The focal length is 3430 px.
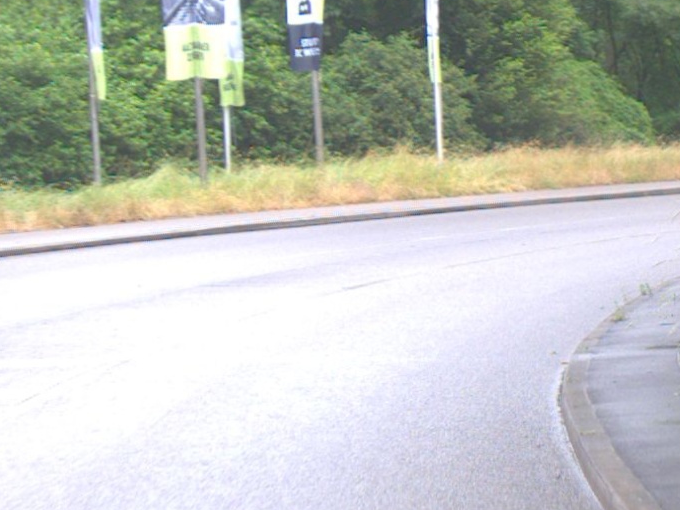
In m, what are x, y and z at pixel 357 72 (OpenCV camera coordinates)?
(0.40, -4.08, 77.06)

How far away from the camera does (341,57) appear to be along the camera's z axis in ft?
227

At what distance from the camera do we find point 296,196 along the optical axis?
63380 mm

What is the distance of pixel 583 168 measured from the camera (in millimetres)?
77215

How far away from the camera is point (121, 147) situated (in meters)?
68.5

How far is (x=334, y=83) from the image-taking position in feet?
247

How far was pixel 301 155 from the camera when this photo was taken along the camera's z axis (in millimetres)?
74448

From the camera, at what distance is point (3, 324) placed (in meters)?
28.6

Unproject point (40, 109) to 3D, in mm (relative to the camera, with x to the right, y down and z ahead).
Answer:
(-5971, -2886, 68128)

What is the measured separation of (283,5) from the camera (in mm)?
77155

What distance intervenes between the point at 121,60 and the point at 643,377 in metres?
47.0

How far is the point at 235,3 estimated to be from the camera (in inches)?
2516

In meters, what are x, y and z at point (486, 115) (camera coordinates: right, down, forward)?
(3.33, -3.14, 78.10)
